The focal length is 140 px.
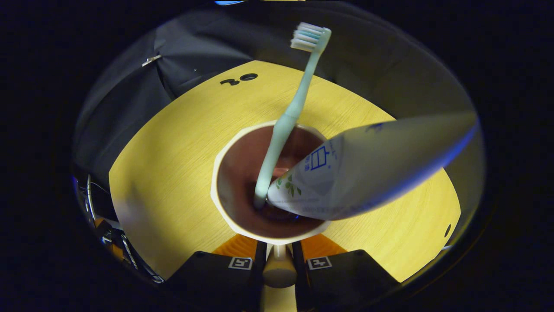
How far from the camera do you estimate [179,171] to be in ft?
0.773

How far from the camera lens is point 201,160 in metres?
0.239

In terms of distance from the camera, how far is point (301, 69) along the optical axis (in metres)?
0.342

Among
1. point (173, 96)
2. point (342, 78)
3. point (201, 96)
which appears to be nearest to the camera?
point (342, 78)

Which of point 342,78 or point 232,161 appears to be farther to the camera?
point 342,78

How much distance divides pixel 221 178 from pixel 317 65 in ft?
1.266

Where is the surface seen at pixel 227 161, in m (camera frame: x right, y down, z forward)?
(-0.033, 0.002, 0.088)

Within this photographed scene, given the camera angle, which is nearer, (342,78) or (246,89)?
(342,78)

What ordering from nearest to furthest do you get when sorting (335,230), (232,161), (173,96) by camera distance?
(232,161)
(335,230)
(173,96)

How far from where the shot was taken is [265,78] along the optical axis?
34.8 cm

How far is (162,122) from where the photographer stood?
0.327 meters

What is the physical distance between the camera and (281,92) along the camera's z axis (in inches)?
12.01

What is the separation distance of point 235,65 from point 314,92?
16.32 inches

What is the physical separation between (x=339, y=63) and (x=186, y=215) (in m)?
0.475

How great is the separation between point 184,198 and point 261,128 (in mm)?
224

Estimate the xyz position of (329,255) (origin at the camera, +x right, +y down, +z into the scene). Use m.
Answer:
(0.032, 0.067, 0.063)

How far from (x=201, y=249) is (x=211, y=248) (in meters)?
0.023

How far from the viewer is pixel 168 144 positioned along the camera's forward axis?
27.4 cm

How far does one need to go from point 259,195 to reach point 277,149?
0.160 ft

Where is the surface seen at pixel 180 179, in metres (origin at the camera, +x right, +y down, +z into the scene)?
(-0.194, 0.045, 0.227)

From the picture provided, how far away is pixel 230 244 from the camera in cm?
8.3

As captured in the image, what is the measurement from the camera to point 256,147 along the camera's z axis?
10.4 centimetres
